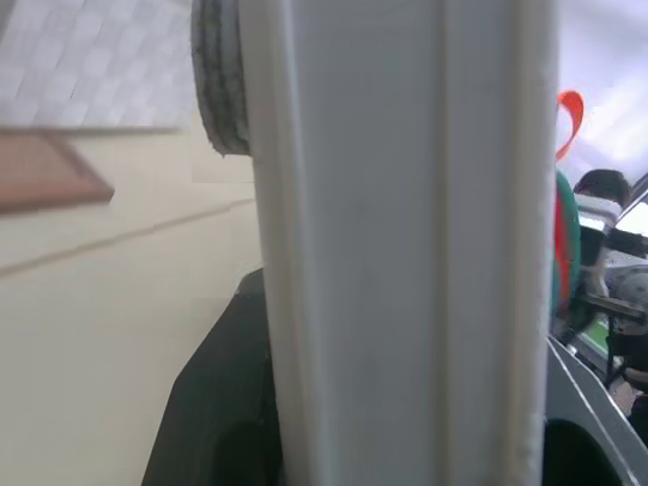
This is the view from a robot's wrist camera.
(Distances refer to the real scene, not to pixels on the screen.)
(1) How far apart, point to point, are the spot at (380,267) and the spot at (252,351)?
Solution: 2.2 centimeters.
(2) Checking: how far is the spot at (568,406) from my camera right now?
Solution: 6.7 centimeters.
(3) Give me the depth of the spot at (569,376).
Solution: 7.1 centimeters.
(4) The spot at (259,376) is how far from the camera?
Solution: 6.3 centimeters.
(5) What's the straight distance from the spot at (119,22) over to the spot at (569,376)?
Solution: 51.0 centimeters.
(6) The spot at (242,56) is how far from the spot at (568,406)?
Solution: 6.5 centimeters.
